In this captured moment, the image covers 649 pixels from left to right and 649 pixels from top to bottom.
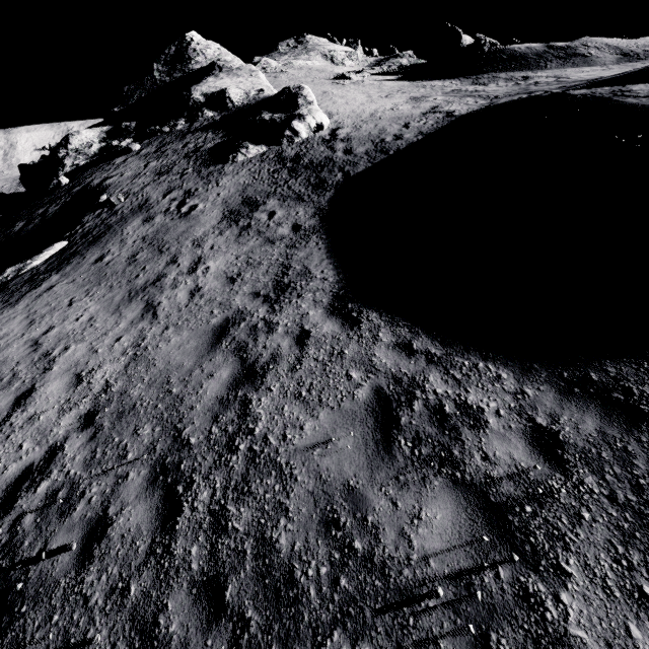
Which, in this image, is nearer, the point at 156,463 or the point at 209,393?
the point at 156,463

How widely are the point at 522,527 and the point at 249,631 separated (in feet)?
9.56

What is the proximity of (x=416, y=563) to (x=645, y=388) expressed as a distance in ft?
11.7

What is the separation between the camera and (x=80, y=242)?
46.3 ft

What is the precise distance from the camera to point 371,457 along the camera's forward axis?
4.17 metres

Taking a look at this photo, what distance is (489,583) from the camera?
301 centimetres

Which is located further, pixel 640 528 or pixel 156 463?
pixel 156 463

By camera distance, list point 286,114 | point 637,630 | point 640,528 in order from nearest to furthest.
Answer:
point 637,630 → point 640,528 → point 286,114

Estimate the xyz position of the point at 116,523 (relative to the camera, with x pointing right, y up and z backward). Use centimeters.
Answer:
(-276, -264, -430)

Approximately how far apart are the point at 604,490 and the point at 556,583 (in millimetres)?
1148

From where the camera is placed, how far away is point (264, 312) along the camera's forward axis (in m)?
7.29

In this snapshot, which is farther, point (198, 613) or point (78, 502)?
point (78, 502)

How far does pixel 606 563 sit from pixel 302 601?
2.88 m

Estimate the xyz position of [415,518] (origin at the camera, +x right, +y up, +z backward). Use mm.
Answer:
(990, -2118, -3539)

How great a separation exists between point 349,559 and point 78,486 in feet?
13.9

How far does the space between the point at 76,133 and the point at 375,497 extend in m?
38.9

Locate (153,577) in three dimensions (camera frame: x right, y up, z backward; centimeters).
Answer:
(-197, -291, -374)

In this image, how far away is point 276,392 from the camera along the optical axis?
5.34 m

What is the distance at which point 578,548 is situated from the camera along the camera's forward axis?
10.1ft

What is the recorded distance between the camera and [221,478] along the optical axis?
444 centimetres

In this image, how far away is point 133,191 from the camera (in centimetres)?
1781

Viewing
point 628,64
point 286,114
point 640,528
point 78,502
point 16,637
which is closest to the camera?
point 640,528

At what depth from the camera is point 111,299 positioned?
9.37 metres
